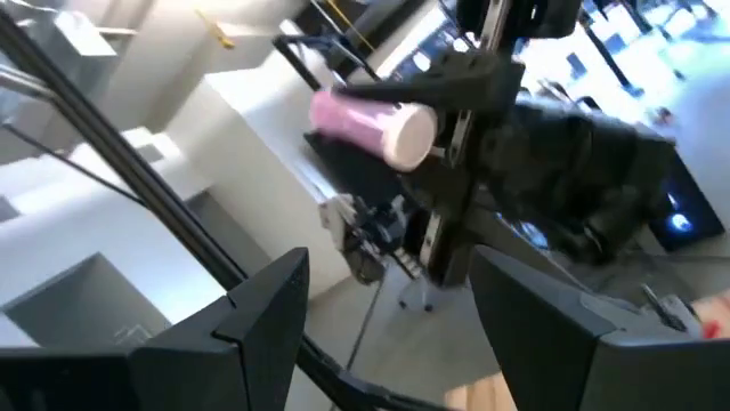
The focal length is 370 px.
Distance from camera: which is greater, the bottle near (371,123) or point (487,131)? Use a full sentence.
Of the bottle near (371,123) and point (487,131), the one farther from the camera is point (487,131).
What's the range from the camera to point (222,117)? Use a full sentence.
The camera is separated from point (222,117) by 3.87m.
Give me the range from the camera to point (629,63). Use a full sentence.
The depth of point (629,63) is 3.39m.
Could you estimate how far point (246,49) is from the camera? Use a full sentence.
Point (246,49) appears at a camera distance of 3.96m.
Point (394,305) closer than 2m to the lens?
Nope.
